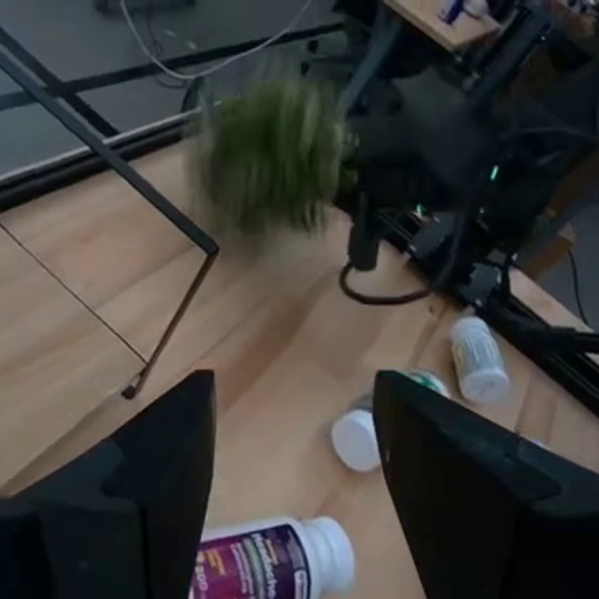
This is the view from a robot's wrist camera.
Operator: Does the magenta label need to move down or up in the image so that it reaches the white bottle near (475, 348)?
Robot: up
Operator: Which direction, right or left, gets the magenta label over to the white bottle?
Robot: right
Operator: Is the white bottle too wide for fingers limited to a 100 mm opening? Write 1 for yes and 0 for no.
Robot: 0
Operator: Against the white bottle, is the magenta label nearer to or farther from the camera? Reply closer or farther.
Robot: closer
